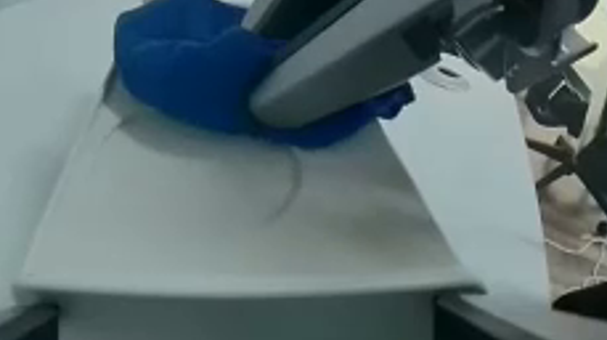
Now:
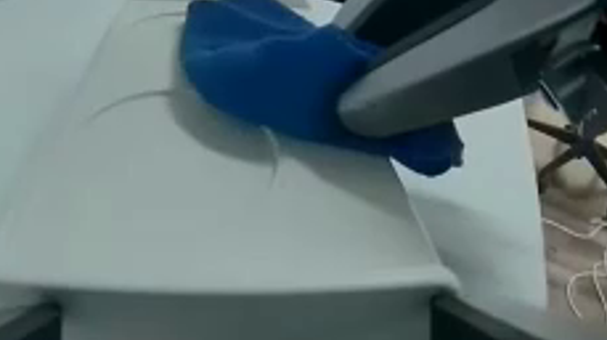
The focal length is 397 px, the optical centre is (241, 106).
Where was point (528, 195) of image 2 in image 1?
[526, 207]
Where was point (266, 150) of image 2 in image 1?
[281, 158]
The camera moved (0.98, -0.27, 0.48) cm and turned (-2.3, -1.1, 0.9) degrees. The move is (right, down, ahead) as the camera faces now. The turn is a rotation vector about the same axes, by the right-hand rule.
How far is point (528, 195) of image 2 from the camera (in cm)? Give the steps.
Same point in image 1: (526, 207)
Lens distortion: too large to triangulate
Estimated depth ≈ 25.8 cm
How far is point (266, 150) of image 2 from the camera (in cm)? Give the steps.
Same point in image 1: (281, 158)
Lens distortion: small
Without the rotation = (281, 158) rotated by (2.3, 1.1, -0.9) degrees = (289, 141)
Shift in x = 289 - 266 = 23 px
Pixels from centre = 289 - 241 = 48 px
Depth = (focal length × move right - pixels from centre × move ahead) / shift = (397 × 0.98 - 48 × 0.48) / 23 = (389.06 - 23.04) / 23 = 366.02 / 23 = 15.9 cm
